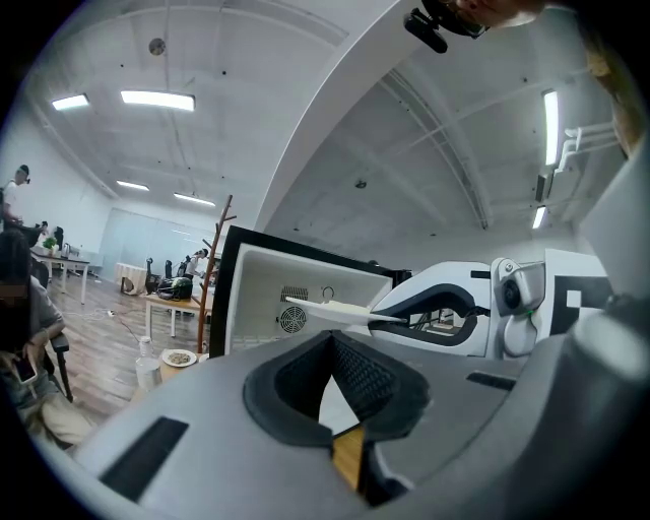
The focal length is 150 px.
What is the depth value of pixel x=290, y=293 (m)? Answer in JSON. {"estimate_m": 0.443}
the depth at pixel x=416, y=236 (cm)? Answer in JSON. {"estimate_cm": 447.2}
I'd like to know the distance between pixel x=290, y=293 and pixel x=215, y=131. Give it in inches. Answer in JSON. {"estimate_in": 132.3}
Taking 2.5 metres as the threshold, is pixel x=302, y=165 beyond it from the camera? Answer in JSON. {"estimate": false}
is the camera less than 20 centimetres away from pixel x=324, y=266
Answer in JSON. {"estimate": false}
